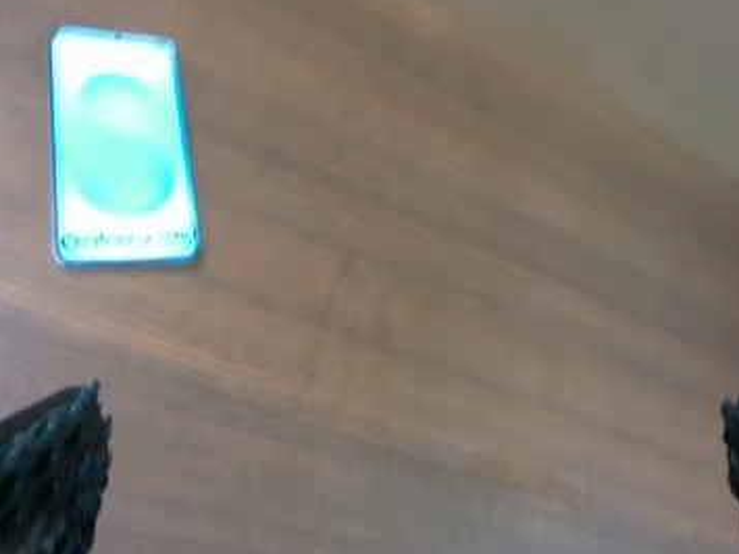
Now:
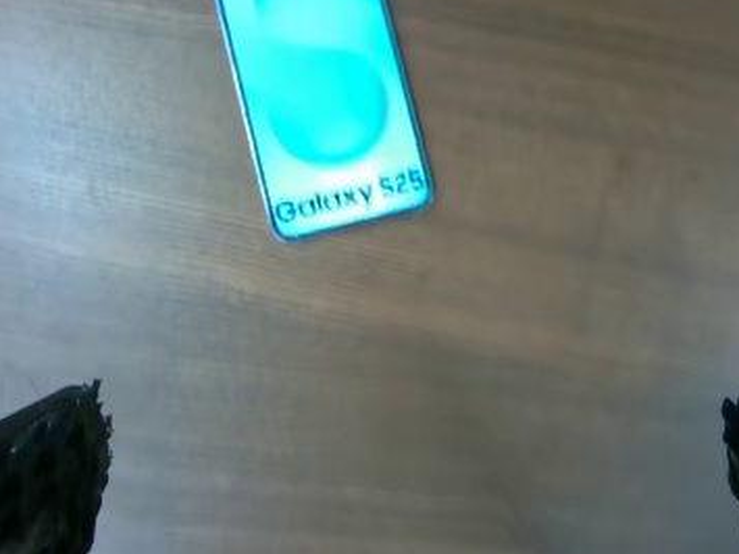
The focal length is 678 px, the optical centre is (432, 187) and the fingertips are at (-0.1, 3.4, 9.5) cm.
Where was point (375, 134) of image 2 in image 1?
[159, 202]
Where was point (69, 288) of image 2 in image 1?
out of view
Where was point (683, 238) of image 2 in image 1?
[391, 326]
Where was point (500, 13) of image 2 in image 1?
[263, 150]
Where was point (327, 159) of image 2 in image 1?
[116, 211]
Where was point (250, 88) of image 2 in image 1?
[62, 150]
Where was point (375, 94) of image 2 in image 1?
[164, 176]
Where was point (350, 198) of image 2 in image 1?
[130, 242]
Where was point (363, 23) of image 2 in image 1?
[163, 129]
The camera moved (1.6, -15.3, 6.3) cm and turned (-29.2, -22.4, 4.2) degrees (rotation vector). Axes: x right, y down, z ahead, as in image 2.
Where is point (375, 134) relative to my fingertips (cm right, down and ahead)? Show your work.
Match in image 1: (159, 202)
Lens distortion: small
With the camera's turn undone = (159, 202) rotated by (29.2, 22.4, -4.2) degrees = (417, -151)
Shift in y = -151 - 134 = -285 px
Pixels from centre = -151 - 187 = -338 px
Depth = (focal length * move down - pixels from centre * move ahead) / shift = (678 * (-15.3) - (-338) * 6.3) / (-285) = (-10373.4 - (-2129.4)) / (-285) = -8244 / (-285) = 28.9 cm
Right of the camera = (x - centre x) * depth / focal length = (375 - 432) * 28.9 / 678 = -2.4 cm
Down from the camera = (y - centre y) * depth / focal length = (134 - 187) * 28.9 / 678 = -2.3 cm
Offset = (right, down, depth) - fingertips = (-2.4, -2.3, 28.9) - (-0.1, 3.4, 9.5) = (-2.3, -5.7, 19.4) cm
Between the fingers? no
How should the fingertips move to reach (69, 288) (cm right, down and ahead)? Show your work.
Match in image 1: out of view, so can't triangulate
Depth by eye ≈ 27.5 cm
Right of the camera ≈ -14.9 cm
Down from the camera ≈ 4.1 cm
Offset = (right, down, depth) - fingertips = (-14.9, 4.1, 27.5) - (-0.1, 3.4, 9.5) = (-14.8, 0.7, 18.0) cm
Between the fingers? no
